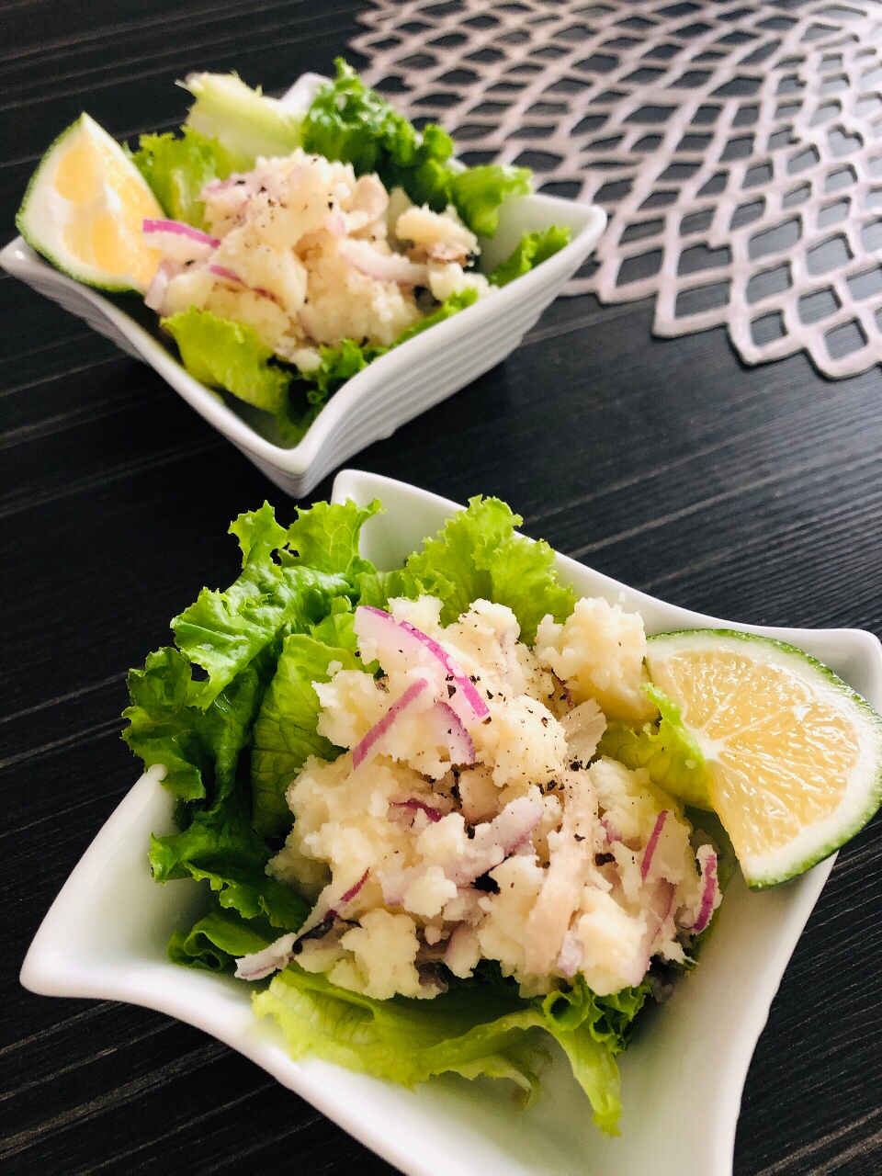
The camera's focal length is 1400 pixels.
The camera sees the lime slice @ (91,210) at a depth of 39 cm.
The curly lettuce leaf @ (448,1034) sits 26 cm from the camera.
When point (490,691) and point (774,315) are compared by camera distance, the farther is point (774,315).
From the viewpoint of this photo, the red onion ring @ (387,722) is 26 cm away.
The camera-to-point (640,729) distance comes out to 28 cm.
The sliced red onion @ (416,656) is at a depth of 26 cm.
